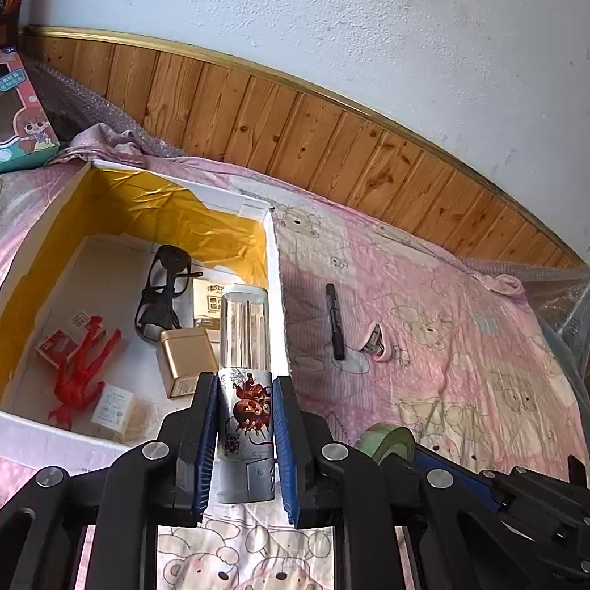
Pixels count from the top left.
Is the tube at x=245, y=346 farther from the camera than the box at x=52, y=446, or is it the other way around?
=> Given the tube at x=245, y=346 and the box at x=52, y=446, the farther one from the lens is the box.
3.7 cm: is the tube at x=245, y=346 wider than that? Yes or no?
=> No
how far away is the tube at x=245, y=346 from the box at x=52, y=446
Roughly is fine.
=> The direct distance between the box at x=52, y=446 and the tube at x=245, y=346 works out to 0.15 m.
